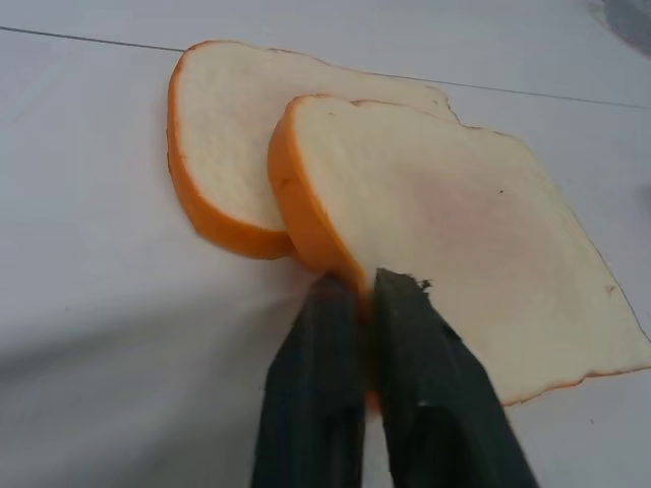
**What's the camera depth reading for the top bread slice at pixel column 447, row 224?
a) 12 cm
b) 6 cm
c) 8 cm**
a

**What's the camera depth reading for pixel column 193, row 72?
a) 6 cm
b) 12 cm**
b

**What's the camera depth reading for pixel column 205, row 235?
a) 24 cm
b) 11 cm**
b

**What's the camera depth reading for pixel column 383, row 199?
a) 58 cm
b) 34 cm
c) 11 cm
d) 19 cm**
c

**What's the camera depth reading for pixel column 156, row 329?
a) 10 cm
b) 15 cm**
a

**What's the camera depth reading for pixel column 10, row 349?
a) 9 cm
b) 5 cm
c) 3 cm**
a

